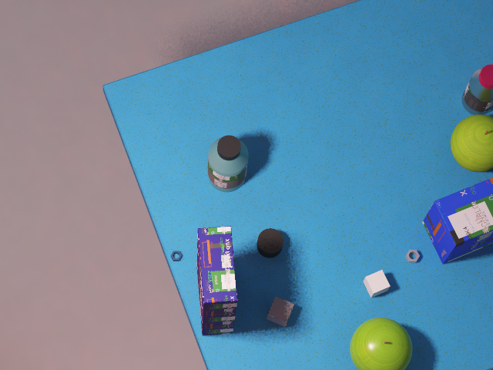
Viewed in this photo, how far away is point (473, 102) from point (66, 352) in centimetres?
110.2

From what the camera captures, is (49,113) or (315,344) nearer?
(315,344)

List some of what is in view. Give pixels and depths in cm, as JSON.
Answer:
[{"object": "cap", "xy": [269, 243], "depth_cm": 173.8}, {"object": "box", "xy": [216, 280], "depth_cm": 155.4}]

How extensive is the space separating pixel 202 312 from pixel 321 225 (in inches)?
9.90

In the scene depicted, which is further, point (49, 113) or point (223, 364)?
point (49, 113)

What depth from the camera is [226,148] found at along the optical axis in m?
1.687

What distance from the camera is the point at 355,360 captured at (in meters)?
1.671

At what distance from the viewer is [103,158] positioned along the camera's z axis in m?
2.697

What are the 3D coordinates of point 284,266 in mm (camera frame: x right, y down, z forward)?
(51, 108, 1754)

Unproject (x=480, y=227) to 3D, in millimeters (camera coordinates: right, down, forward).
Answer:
(297, 53, 1682)

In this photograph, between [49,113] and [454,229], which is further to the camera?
[49,113]

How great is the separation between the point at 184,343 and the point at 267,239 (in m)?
0.890

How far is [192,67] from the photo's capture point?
183.9 cm

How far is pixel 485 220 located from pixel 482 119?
0.496ft

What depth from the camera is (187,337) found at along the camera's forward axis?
2588 millimetres

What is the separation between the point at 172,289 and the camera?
2.617 metres

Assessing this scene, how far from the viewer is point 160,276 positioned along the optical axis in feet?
8.609

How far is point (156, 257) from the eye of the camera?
8.649 ft
